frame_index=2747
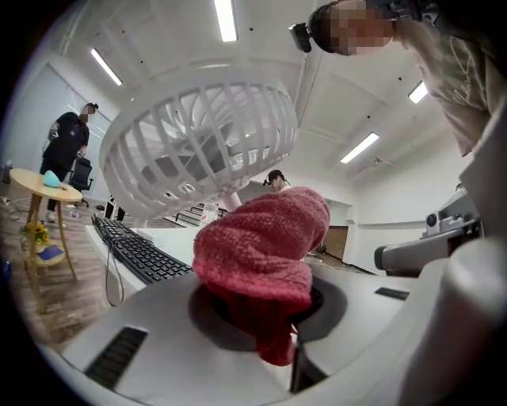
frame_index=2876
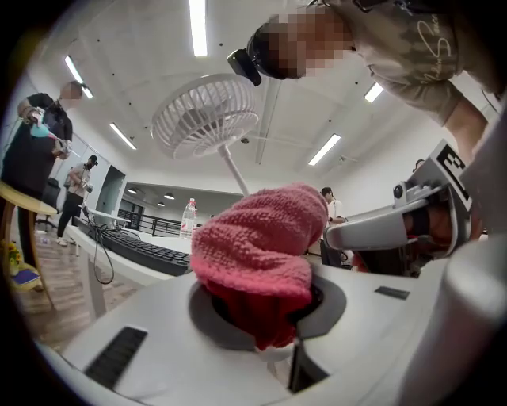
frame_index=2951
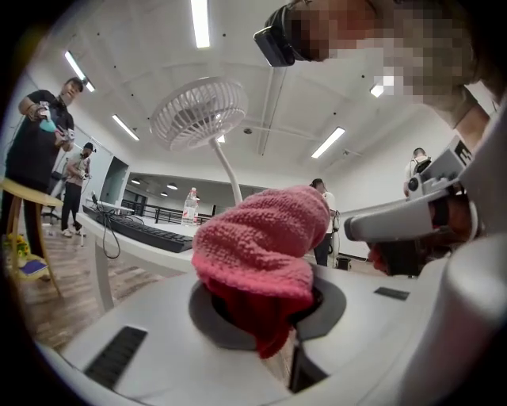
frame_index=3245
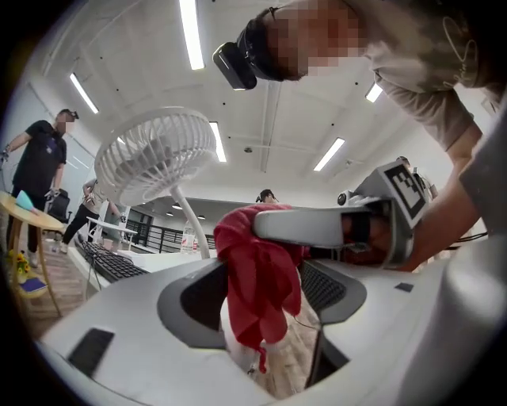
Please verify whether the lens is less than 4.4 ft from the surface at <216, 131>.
No.
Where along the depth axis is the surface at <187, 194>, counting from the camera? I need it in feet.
11.8 ft.
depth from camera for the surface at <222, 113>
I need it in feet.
7.8 ft.
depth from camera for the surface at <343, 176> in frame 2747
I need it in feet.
12.3 ft.
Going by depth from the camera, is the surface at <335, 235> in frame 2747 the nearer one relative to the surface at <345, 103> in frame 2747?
No.
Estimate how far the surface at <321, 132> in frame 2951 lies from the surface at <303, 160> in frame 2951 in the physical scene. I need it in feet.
4.4 ft.
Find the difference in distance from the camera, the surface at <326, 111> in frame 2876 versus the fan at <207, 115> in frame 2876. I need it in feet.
6.6 ft.
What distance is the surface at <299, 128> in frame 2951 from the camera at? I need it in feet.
9.2 ft.
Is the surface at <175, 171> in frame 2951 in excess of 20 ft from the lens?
No.
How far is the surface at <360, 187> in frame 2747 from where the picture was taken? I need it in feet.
11.1 ft.
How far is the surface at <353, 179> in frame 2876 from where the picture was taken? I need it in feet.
9.8 ft.
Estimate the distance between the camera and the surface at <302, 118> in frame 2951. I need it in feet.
8.3 ft.
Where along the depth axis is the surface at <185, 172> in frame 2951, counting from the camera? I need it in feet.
11.4 ft.
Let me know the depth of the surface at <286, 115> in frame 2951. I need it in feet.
8.2 ft.
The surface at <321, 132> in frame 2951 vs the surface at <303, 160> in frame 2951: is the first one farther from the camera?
No.
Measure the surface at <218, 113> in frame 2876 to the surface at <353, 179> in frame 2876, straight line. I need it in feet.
13.0 ft.
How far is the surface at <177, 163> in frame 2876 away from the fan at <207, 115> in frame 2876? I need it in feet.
15.3 ft.
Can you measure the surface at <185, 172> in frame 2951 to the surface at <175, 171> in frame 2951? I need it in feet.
1.2 ft.
